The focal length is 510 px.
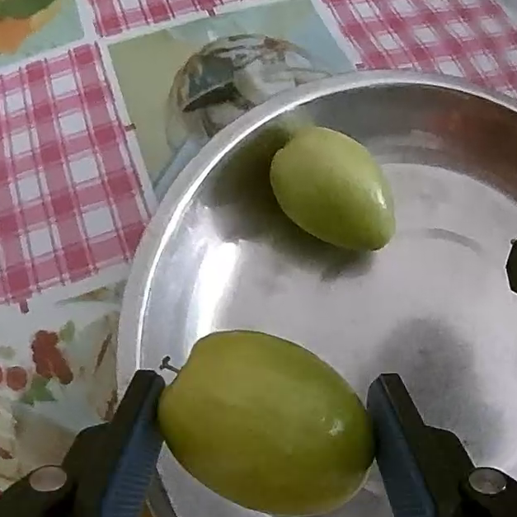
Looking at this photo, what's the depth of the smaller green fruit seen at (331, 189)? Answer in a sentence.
From the lens, the smaller green fruit seen at (331, 189) is about 174 millimetres away.

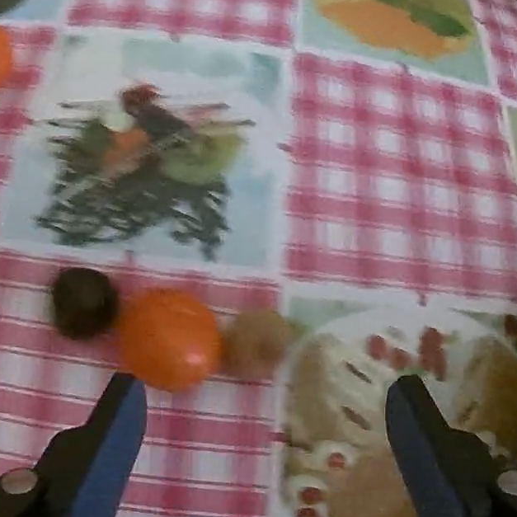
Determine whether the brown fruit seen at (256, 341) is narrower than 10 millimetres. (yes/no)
no

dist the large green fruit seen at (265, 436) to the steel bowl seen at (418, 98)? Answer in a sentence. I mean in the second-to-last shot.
From the large green fruit seen at (265, 436) to the steel bowl seen at (418, 98) it is 160 millimetres.

